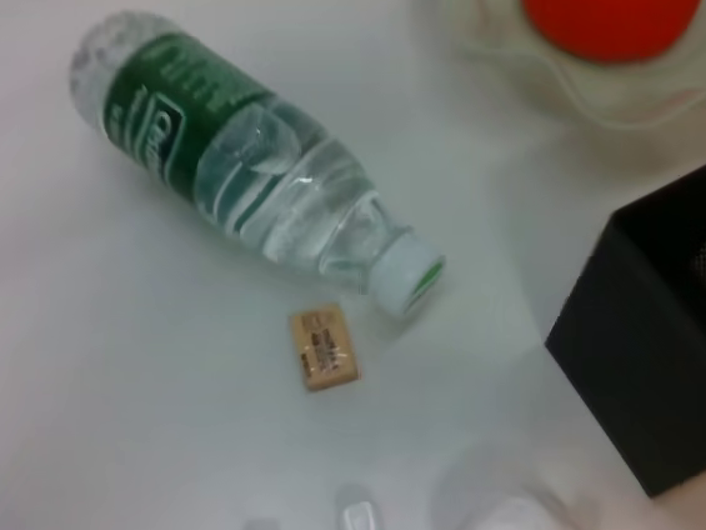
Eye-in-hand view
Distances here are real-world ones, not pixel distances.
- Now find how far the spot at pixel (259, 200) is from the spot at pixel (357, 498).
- Roughly 12.0 centimetres.
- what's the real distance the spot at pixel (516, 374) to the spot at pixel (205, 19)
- Roughly 24.2 centimetres.
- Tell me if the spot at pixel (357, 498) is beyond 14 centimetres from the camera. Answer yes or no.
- Yes.
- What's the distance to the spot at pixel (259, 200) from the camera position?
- Roughly 29.3 centimetres.
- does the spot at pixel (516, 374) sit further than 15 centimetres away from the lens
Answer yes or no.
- Yes.
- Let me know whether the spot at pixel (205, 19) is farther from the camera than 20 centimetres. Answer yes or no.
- Yes.
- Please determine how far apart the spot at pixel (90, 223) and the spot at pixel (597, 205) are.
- Roughly 22.9 centimetres.
